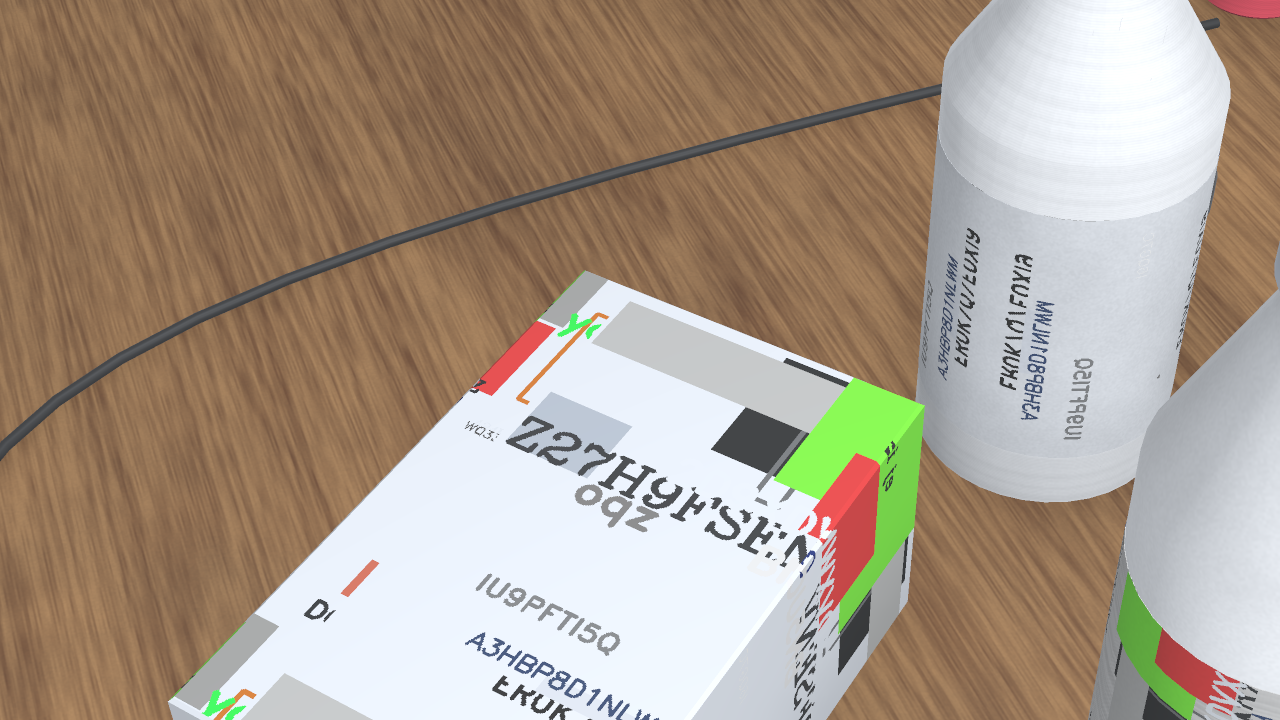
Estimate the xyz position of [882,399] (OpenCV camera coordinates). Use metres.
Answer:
(0.049, 0.008, 0.424)

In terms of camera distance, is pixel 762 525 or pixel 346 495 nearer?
pixel 762 525

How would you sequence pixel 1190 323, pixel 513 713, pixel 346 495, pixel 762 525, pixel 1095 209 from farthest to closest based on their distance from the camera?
pixel 1190 323, pixel 346 495, pixel 1095 209, pixel 762 525, pixel 513 713

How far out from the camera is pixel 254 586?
1.563 ft

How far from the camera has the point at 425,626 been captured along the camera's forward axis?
1.264 ft

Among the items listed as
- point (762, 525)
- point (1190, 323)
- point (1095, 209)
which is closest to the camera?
point (762, 525)

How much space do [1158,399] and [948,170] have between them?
79 mm

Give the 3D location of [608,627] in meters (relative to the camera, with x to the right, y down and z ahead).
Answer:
(-0.006, 0.049, 0.384)

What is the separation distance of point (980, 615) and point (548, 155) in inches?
7.76

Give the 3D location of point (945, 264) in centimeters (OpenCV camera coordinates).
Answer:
(6.7, -2.1, 46.2)

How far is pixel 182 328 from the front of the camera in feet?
1.764

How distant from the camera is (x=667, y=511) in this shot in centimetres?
40.4

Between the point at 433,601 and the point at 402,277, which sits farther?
the point at 402,277

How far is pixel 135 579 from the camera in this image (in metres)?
0.479

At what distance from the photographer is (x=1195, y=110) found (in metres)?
0.423

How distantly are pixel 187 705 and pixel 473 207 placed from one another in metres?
0.227

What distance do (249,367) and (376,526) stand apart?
13.8 centimetres

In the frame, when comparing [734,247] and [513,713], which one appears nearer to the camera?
[513,713]

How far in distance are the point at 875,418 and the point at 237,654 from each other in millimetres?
134

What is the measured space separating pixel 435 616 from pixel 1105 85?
16.8cm

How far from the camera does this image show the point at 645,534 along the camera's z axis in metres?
0.400

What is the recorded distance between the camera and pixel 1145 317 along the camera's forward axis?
1.482 feet

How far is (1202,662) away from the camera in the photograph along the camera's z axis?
12.58 inches
